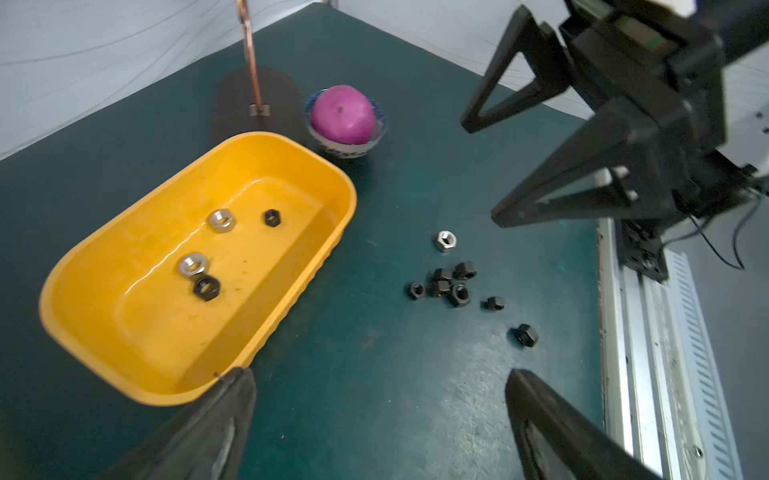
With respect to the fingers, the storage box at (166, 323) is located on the left.
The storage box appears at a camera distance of 25.0 cm.
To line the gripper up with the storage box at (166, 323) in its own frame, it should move 19.9 cm to the left and 9.6 cm down.
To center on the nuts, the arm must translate left.
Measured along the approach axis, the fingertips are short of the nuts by 17.4 cm.
